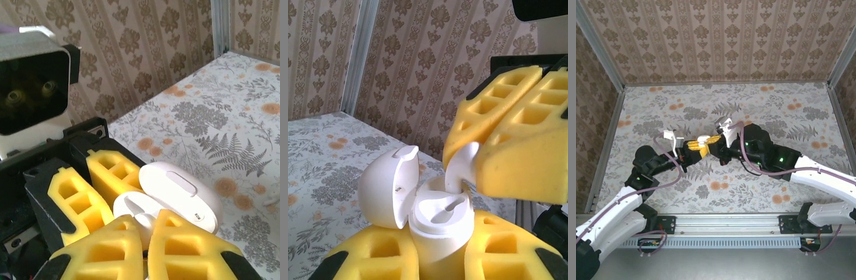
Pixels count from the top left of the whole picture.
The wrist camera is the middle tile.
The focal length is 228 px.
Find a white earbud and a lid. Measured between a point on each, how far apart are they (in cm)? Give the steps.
White earbud: at (459, 166), depth ≈ 8.3 cm
Lid: at (385, 187), depth ≈ 6.4 cm
Difference in the image plane ≈ 2.3 cm
Depth difference = 8.3 - 6.4 = 1.9 cm
Distance = √(difference in the image plane² + depth difference²) = √(2.3² + 1.9²) = 3.0 cm
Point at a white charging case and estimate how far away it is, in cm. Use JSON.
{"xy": [444, 224], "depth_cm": 6.4}
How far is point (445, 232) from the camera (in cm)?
6.3
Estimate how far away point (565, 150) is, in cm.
7.6
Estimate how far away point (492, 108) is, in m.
0.10
